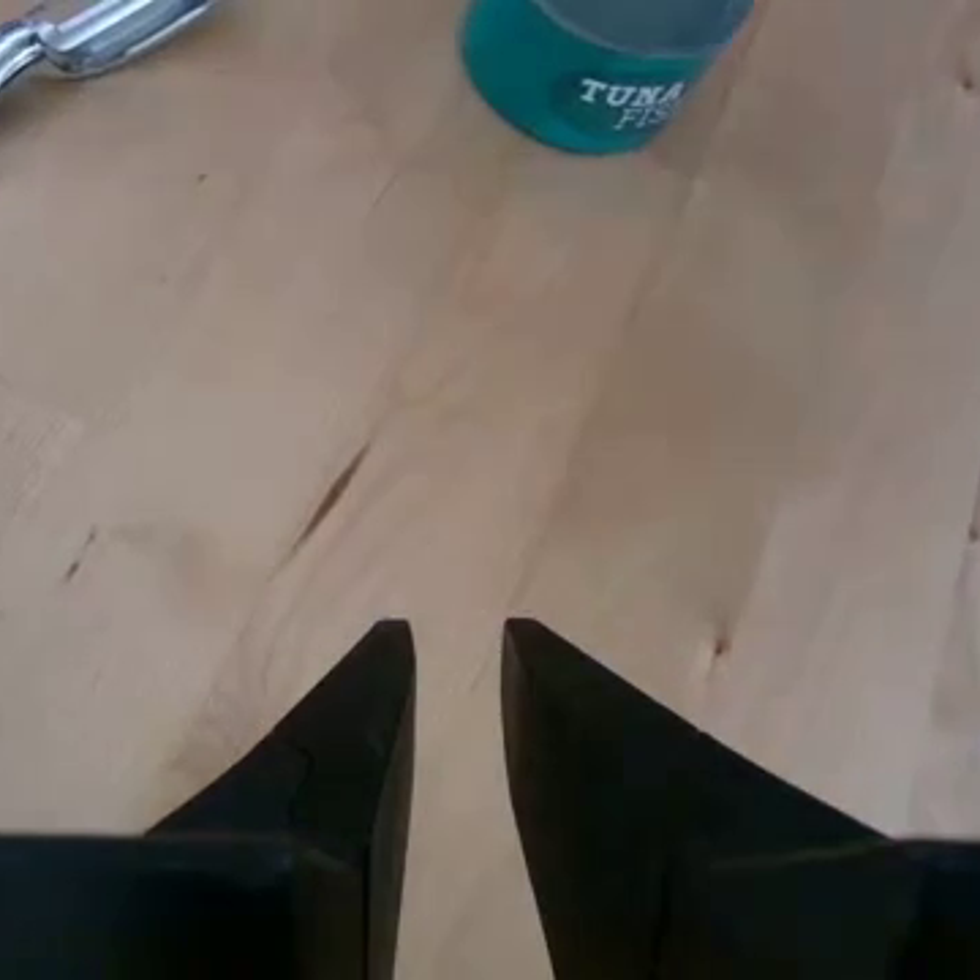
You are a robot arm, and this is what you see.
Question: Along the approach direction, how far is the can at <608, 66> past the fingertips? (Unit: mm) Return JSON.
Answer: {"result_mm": 125}

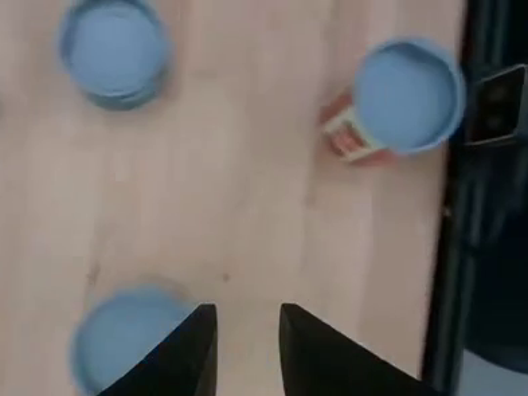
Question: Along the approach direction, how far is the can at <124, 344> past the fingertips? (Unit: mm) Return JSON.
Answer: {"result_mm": 85}

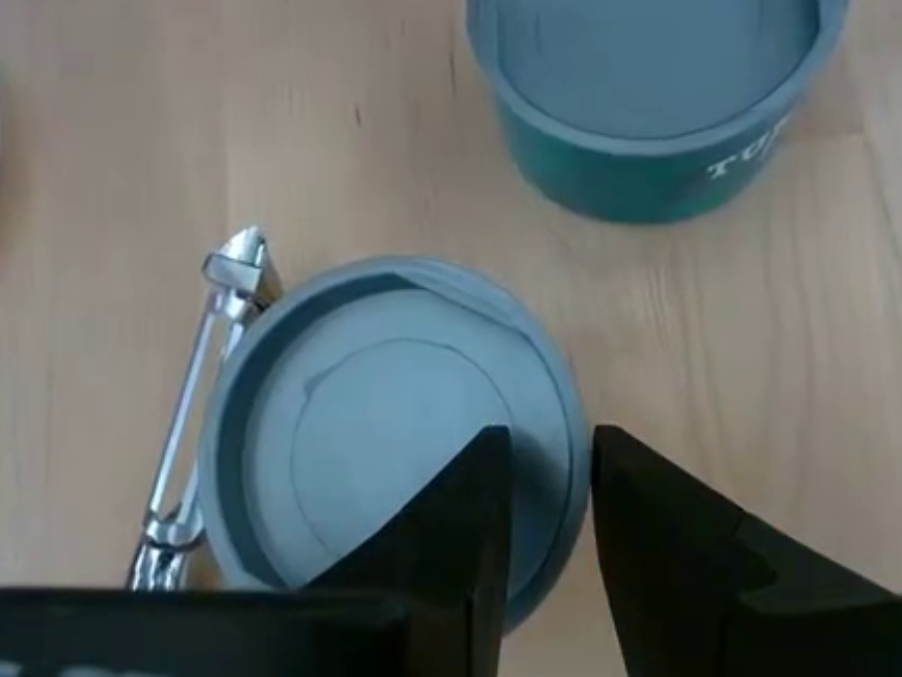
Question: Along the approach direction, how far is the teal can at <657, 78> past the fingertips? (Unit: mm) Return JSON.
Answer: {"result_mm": 30}

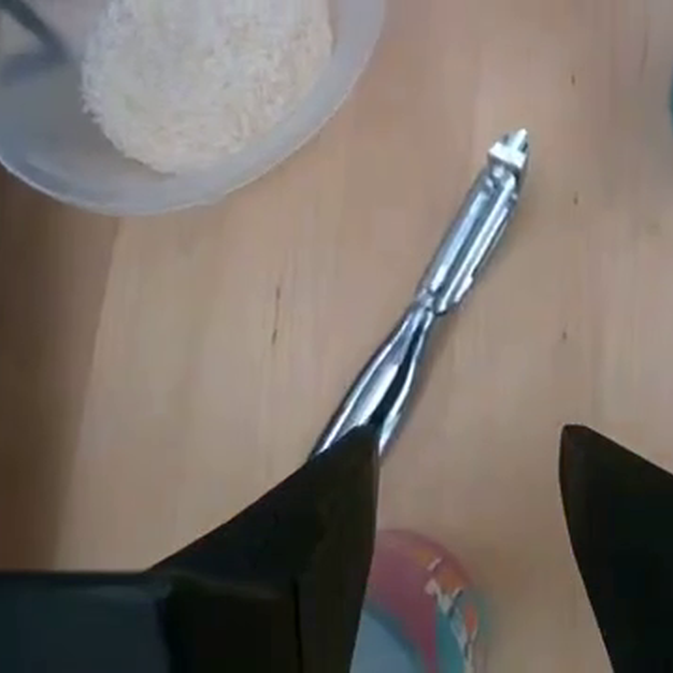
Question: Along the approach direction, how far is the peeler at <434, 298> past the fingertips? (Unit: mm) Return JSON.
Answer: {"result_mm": 98}

